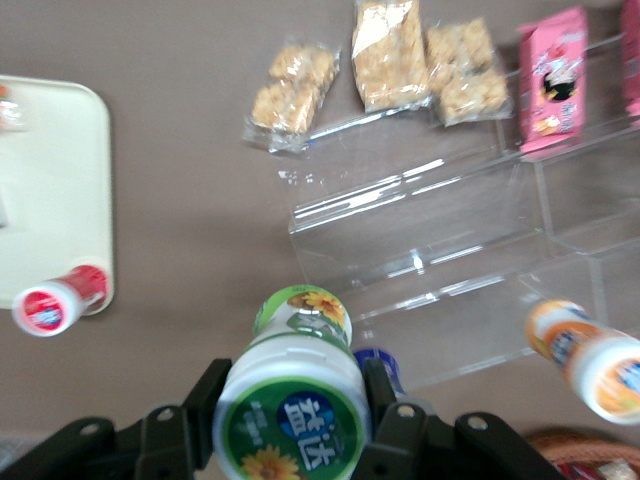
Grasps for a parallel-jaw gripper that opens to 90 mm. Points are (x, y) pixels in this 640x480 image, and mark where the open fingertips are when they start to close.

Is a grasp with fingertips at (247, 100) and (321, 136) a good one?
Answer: Yes

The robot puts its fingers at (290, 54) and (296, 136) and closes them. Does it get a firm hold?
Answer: No

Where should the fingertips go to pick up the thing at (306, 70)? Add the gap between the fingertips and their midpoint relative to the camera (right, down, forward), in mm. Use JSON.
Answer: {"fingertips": [[256, 79], [328, 113]], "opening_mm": 83, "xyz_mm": [-33, -153, 407]}

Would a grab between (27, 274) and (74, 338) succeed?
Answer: Yes

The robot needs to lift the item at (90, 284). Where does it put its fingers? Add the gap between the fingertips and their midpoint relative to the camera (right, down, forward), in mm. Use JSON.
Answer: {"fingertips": [[39, 272], [82, 329]], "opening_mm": 76, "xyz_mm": [-286, 66, 415]}

